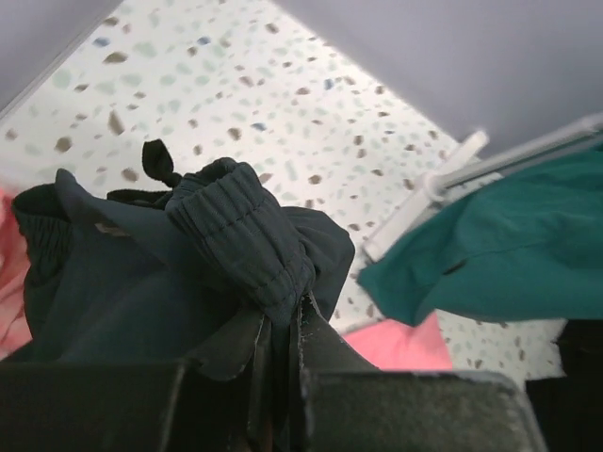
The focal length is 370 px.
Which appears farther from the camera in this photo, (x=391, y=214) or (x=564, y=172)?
(x=391, y=214)

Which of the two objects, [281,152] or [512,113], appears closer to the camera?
[281,152]

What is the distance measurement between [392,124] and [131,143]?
41.7 centimetres

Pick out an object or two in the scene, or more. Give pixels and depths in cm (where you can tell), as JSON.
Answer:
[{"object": "gathered elastic waistband", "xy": [240, 234], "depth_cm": 11.0}, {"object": "small pale tag", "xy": [112, 230]}]

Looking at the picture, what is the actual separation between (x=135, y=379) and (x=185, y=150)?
47.7 centimetres

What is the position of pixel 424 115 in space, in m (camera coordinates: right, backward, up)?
(0.216, -0.678, 0.211)

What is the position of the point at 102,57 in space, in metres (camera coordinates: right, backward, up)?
(-0.259, -0.458, 0.216)

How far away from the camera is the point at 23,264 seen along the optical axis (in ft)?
1.076

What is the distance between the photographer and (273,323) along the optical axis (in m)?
0.100

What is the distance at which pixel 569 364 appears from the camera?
0.650 m

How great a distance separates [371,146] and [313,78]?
0.144 metres

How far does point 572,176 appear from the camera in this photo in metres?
0.456

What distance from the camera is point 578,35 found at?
49.2 centimetres

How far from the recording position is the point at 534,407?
60.2 centimetres

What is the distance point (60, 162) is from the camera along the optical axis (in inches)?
16.12

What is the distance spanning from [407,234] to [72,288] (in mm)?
470

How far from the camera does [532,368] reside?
2.082 ft

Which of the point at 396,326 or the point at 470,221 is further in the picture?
the point at 396,326
